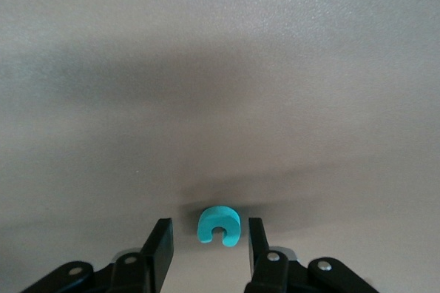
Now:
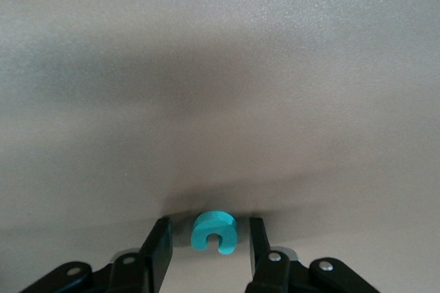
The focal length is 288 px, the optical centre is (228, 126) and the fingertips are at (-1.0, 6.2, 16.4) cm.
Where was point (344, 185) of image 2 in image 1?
[340, 181]
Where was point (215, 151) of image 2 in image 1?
[220, 149]
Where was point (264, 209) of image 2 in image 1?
[266, 202]
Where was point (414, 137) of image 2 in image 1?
[404, 137]
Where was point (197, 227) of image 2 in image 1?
[203, 221]
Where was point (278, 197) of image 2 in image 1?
[279, 192]
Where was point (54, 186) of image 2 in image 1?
[71, 182]
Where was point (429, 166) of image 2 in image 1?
[418, 165]
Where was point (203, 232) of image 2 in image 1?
[208, 225]
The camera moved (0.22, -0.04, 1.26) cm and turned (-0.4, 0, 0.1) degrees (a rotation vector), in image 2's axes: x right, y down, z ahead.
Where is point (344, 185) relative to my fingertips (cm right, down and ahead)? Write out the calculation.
Same point in image 1: (340, 181)
Lens distortion: small
With the camera's turn undone = (340, 181) rotated by (0.4, 0, -0.1) degrees = (340, 179)
Shift in y = 179 - 185 = -6 px, too small to triangulate
Depth by eye ≈ 15.3 cm
Right of the camera = (x - centre x) * depth / focal length = (344 - 228) * 15.3 / 288 = 6.2 cm
Down from the camera = (y - centre y) * depth / focal length = (185 - 126) * 15.3 / 288 = 3.1 cm
From the fingertips = (right, down, depth) - fingertips = (6.2, 3.1, 15.3) - (-1.0, 6.2, 16.4) = (7.2, -3.1, -1.1) cm
Between the fingers? no
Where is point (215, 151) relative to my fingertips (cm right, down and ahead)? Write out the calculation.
Same point in image 1: (220, 149)
Lens distortion: small
With the camera's turn undone = (220, 149) rotated by (0.4, 0, -0.1) degrees = (220, 147)
Shift in x = 220 - 215 = 5 px, too small to triangulate
Depth by eye ≈ 14.5 cm
Right of the camera = (x - centre x) * depth / focal length = (215 - 228) * 14.5 / 288 = -0.7 cm
Down from the camera = (y - centre y) * depth / focal length = (151 - 126) * 14.5 / 288 = 1.3 cm
From the fingertips = (right, down, depth) - fingertips = (-0.7, 1.3, 14.5) - (-1.0, 6.2, 16.4) = (0.3, -4.9, -1.9) cm
Between the fingers? no
